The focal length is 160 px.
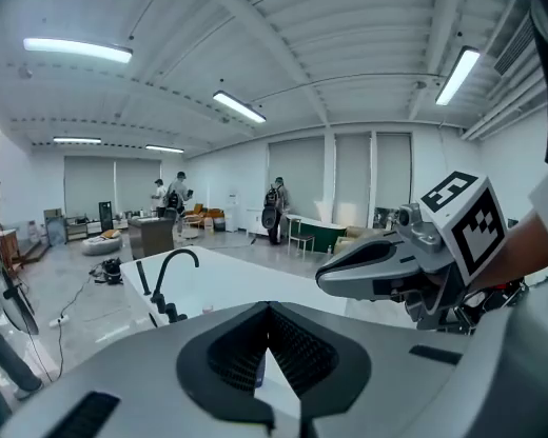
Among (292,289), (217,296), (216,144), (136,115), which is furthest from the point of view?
(216,144)

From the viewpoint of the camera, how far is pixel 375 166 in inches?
119.29

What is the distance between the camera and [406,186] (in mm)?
2809

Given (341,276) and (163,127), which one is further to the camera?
(163,127)

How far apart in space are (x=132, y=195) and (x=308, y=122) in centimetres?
581.1

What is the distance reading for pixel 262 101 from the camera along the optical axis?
249.3 cm

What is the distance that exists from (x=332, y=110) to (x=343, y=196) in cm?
190.2

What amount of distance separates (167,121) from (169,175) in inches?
93.27

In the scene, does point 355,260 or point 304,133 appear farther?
point 304,133

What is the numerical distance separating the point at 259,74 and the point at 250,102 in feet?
2.251

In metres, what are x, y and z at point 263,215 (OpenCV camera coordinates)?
(-0.229, -0.085, 3.633)

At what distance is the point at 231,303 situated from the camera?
1081 mm

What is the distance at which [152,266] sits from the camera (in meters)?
1.039

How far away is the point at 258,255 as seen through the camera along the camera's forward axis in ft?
9.658

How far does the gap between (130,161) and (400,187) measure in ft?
25.248

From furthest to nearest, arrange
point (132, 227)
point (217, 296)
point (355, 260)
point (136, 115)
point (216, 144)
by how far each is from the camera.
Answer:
point (216, 144), point (136, 115), point (132, 227), point (217, 296), point (355, 260)

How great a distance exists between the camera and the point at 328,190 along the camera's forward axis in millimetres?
3494

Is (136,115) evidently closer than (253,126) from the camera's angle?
Yes

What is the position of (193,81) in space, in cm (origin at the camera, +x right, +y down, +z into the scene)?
(-123.4, -217.7, 186.0)

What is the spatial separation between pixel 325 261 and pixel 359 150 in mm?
2579

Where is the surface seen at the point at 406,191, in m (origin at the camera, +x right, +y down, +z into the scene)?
(2.798, -0.597, 2.817)

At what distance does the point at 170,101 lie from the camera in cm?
200.9

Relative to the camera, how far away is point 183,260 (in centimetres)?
126.0
